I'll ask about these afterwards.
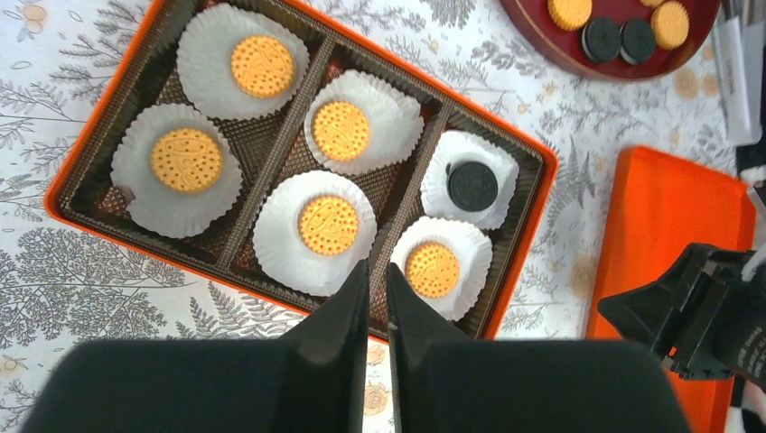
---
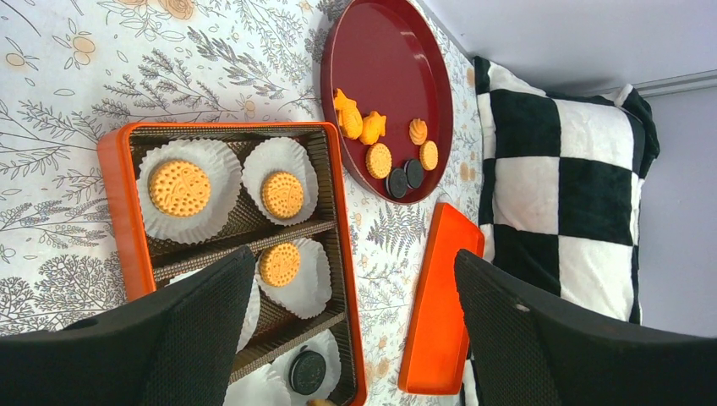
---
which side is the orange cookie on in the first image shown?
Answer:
left
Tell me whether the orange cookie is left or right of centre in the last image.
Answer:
left
